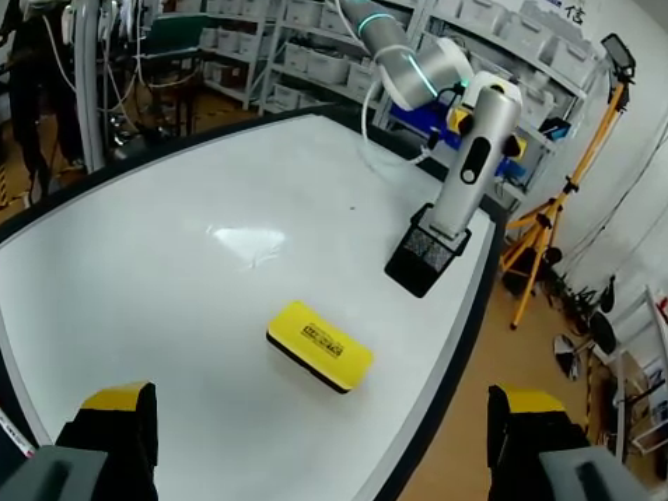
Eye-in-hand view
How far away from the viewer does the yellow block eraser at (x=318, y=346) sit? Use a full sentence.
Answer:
The yellow block eraser at (x=318, y=346) sits 11.2 in from the camera.
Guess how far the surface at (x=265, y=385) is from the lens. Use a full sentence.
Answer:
The distance from the camera to the surface at (x=265, y=385) is 10.4 in.
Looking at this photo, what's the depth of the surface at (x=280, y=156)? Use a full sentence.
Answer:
Measured from the camera, the surface at (x=280, y=156) is 22.8 in away.
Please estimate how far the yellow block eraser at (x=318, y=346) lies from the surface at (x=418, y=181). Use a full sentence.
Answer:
The Euclidean distance from the yellow block eraser at (x=318, y=346) to the surface at (x=418, y=181) measures 20.4 in.
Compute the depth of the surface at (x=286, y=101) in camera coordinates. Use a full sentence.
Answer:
The surface at (x=286, y=101) lies at roughly 95.3 in from the camera.
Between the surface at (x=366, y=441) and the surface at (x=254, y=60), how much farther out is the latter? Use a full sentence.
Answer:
The depth of the surface at (x=254, y=60) minus the depth of the surface at (x=366, y=441) comes out to 79.2 in.
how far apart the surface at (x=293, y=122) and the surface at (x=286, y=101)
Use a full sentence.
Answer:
The segment joining the surface at (x=293, y=122) and the surface at (x=286, y=101) has a length of 79.0 in.
